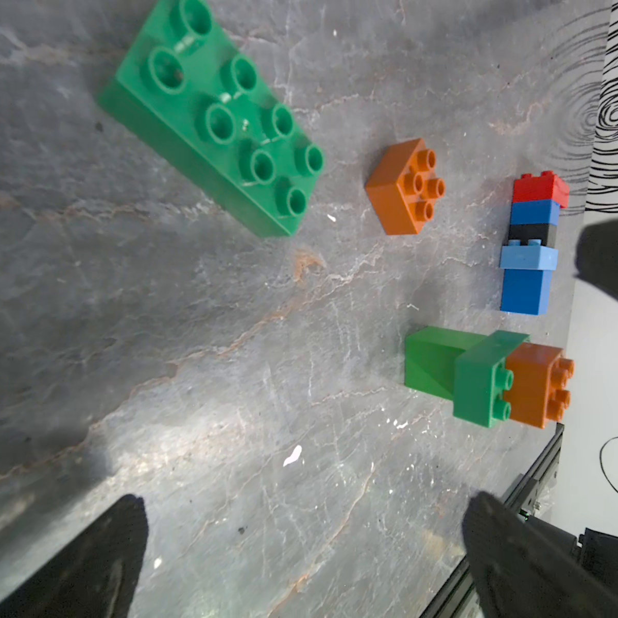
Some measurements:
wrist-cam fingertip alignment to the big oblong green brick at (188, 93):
Left 1.2 in, up 3.7 in.
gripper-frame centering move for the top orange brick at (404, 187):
Right 1.9 in, up 2.5 in.
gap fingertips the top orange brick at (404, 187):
5.3 in.
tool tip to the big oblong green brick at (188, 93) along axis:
1.7 in.
